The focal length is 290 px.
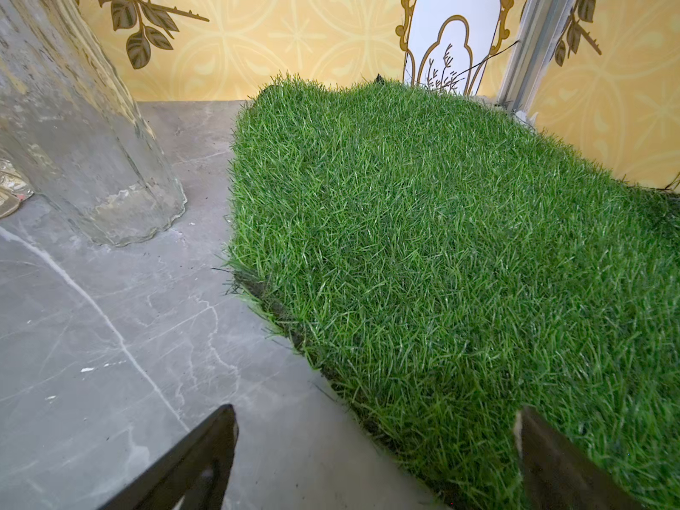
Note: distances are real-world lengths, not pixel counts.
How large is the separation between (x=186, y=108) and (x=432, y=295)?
388 mm

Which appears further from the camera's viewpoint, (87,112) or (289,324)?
(87,112)

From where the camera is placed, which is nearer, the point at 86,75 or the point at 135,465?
the point at 135,465

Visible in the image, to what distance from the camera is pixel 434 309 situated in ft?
0.57

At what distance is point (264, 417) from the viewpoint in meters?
0.16

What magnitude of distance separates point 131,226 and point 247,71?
28.4cm

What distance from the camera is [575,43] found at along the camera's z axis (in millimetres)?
330

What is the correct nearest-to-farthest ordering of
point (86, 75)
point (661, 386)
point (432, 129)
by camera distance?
point (661, 386), point (86, 75), point (432, 129)

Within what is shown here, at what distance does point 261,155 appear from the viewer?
0.24 meters

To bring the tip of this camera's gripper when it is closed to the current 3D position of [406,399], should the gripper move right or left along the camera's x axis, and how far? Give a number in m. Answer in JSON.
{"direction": "right", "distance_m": 0.024}

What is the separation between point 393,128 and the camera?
0.29m

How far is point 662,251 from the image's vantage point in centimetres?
19.5

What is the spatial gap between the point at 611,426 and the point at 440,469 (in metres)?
0.09

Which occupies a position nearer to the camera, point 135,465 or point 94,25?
point 135,465

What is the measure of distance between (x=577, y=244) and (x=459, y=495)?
7.14 inches

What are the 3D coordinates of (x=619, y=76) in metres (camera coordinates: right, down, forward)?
(0.303, -0.181, 0.279)

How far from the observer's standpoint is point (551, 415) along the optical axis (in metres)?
0.14

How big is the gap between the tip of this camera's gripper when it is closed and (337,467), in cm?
6.7

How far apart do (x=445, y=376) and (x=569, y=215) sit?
178 millimetres

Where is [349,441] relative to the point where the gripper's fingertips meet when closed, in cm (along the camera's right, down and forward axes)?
(-0.6, 3.9, 5.3)

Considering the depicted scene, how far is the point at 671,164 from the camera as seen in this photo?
0.23m

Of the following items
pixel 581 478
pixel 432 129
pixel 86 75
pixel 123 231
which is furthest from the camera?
pixel 432 129

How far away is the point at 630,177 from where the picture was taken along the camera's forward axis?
0.27 m

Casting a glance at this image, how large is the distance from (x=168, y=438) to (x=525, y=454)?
16.2 cm

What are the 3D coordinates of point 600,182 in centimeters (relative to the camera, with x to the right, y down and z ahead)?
(26.3, -6.8, 26.2)

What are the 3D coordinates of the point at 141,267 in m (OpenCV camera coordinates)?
(-0.141, 0.009, 0.224)

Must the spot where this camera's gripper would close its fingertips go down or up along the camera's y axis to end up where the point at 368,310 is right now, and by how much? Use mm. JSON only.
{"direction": "up", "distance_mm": 20}
